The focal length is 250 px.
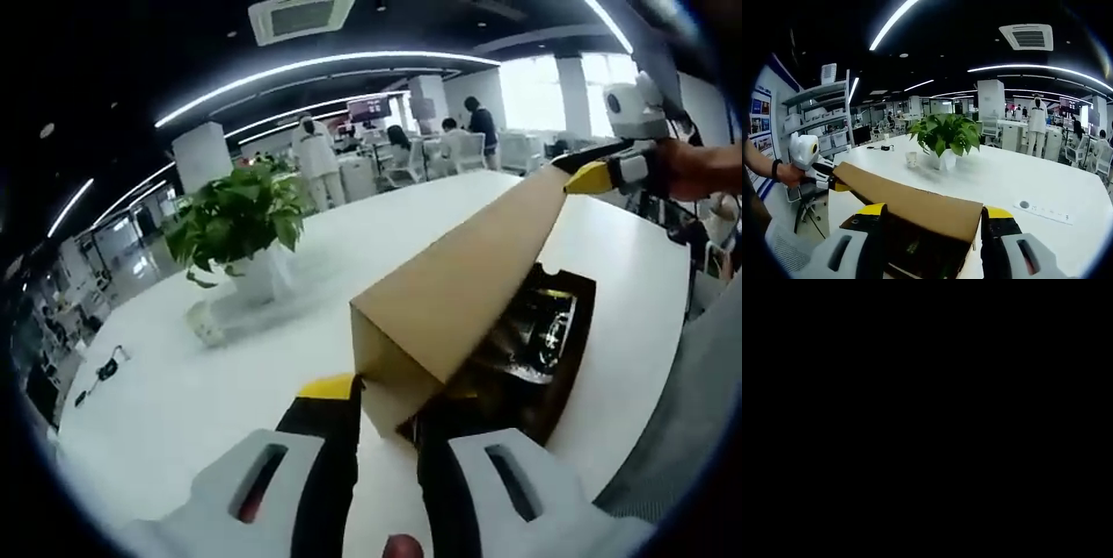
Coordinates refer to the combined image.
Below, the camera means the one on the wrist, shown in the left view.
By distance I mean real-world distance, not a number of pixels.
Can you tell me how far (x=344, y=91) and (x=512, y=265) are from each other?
22.398 feet

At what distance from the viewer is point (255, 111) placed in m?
4.39

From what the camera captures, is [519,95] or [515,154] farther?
[519,95]

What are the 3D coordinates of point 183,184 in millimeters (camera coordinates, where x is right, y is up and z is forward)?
(-4169, 1765, 3665)

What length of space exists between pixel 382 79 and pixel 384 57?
1.34 meters

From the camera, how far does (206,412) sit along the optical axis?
0.28 metres

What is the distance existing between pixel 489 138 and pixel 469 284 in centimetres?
381.0

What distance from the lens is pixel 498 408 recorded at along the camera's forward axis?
0.658ft

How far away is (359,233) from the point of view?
2.482ft

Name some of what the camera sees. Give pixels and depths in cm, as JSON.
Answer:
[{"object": "shoe box", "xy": [554, 370], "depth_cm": 18.4}, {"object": "potted green plant", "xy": [238, 221], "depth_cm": 39.9}, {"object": "white table", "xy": [233, 373], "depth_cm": 35.0}]

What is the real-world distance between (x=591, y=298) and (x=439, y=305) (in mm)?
318

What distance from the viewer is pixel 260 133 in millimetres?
5024

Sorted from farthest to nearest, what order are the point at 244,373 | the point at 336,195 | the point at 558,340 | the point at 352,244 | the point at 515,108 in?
the point at 515,108
the point at 336,195
the point at 352,244
the point at 244,373
the point at 558,340

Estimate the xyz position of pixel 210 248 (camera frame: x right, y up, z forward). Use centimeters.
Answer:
(-32.9, 4.2, 39.0)

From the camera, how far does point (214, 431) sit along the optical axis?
24.7cm

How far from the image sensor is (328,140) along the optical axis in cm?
245.0

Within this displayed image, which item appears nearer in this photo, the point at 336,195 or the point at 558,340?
the point at 558,340

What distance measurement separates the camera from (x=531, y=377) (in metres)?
0.19
